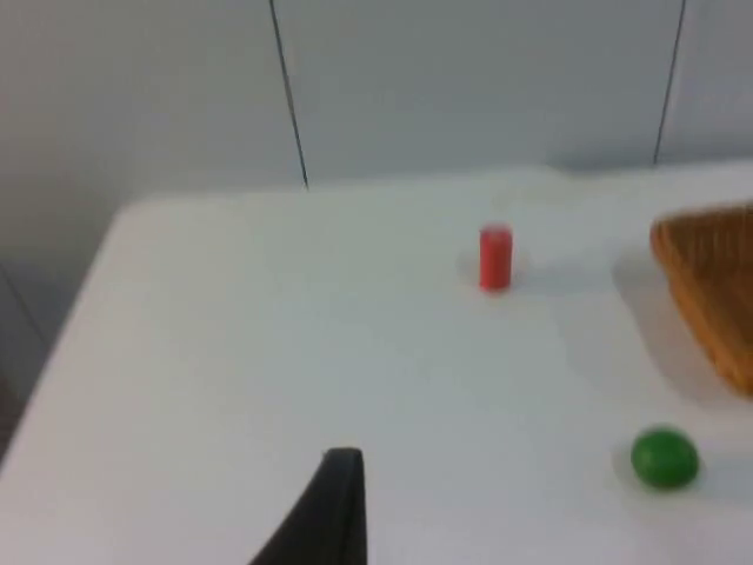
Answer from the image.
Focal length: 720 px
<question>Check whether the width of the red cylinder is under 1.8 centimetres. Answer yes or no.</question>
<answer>no</answer>
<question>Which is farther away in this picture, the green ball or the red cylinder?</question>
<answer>the red cylinder</answer>
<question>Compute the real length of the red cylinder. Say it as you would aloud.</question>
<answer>six centimetres</answer>
